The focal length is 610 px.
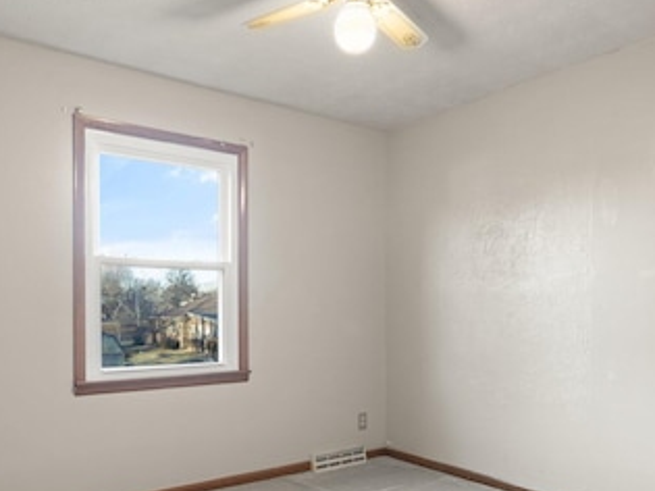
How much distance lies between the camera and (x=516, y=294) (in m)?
3.63

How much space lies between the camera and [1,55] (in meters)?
3.14

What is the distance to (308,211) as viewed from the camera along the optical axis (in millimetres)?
4194

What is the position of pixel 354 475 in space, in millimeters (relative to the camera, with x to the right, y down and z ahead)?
(181, 1528, 3876)

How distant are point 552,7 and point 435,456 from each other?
9.17 ft

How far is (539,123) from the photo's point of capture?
11.8 feet

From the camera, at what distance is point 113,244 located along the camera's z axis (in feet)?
11.4

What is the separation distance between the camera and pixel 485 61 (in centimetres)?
340

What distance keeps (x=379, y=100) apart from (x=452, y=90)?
0.47m

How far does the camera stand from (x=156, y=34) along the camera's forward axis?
311 cm

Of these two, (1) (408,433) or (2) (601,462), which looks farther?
(1) (408,433)

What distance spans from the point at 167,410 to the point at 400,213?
2.15 metres

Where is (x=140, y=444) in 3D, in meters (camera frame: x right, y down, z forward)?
(-1.05, 1.13, 3.33)

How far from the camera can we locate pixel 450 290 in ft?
13.3

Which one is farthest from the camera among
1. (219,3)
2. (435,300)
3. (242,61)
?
(435,300)

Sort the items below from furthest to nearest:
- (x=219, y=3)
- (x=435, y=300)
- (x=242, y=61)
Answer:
(x=435, y=300)
(x=242, y=61)
(x=219, y=3)

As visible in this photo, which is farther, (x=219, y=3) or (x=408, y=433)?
(x=408, y=433)

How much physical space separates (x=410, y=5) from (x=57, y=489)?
2907 millimetres

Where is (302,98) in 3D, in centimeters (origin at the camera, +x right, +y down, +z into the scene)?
(-15, -90, 399)

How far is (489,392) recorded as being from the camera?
3730 millimetres

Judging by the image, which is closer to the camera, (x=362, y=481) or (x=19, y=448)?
(x=19, y=448)

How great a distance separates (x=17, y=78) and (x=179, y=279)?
4.35 feet

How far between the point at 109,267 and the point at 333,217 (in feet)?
5.17
